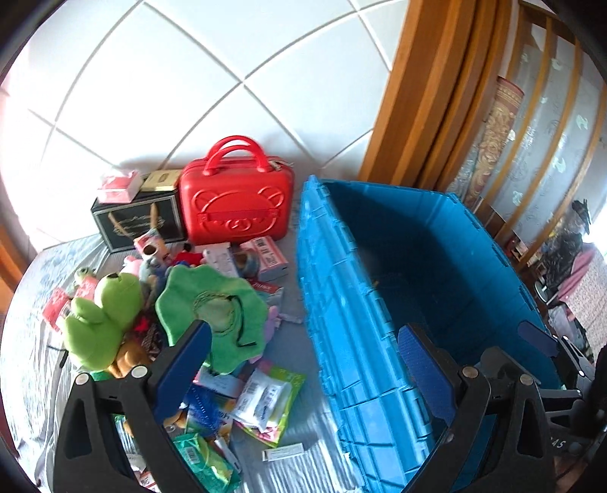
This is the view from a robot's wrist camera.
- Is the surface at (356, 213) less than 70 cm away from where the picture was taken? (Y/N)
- Y
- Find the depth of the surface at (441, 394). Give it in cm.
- roughly 6.6 cm
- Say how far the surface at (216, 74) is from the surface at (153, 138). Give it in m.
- roughly 0.240 m
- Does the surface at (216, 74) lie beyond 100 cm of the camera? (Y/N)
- N
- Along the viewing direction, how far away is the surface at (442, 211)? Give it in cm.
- roughly 52.8 cm
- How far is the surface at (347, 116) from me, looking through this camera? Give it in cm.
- roughly 65.3 cm
